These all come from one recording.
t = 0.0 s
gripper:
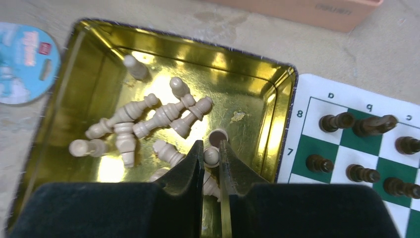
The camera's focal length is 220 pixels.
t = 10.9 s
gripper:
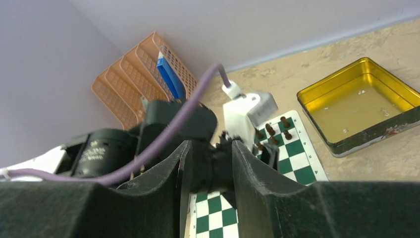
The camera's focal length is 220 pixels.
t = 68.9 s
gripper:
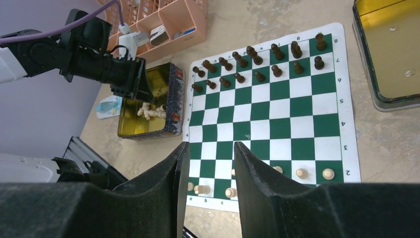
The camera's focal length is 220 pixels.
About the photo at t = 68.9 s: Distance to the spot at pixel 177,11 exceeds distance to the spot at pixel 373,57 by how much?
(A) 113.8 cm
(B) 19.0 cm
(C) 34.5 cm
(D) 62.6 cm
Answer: (B) 19.0 cm
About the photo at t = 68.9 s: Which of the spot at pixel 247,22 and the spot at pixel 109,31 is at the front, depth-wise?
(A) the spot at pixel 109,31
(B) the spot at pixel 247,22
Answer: (A) the spot at pixel 109,31
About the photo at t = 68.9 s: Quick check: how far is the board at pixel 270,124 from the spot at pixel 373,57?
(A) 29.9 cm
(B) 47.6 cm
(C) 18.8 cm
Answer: (C) 18.8 cm
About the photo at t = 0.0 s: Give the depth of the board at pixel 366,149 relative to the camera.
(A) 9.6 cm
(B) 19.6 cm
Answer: (B) 19.6 cm
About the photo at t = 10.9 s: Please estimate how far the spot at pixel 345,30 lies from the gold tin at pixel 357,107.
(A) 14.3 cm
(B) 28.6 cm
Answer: (B) 28.6 cm
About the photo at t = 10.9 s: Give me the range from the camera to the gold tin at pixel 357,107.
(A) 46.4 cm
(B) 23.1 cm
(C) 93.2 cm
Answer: (A) 46.4 cm
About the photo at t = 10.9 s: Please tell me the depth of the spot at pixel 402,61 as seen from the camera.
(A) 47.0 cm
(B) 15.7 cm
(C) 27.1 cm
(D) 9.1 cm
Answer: (A) 47.0 cm
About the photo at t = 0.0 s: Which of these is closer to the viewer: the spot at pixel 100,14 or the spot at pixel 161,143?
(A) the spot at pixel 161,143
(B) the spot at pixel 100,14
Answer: (A) the spot at pixel 161,143
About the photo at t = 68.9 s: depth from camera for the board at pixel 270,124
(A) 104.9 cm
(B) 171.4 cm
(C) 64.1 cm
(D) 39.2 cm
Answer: (D) 39.2 cm
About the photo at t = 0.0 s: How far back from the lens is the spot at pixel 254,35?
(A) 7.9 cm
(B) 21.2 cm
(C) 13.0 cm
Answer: (B) 21.2 cm
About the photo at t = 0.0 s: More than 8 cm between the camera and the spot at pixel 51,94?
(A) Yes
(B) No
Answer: (A) Yes
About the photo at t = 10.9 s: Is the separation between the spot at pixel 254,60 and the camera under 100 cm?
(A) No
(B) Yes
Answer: (B) Yes
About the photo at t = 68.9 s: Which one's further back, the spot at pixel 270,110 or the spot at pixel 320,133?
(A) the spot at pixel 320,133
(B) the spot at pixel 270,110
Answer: (B) the spot at pixel 270,110
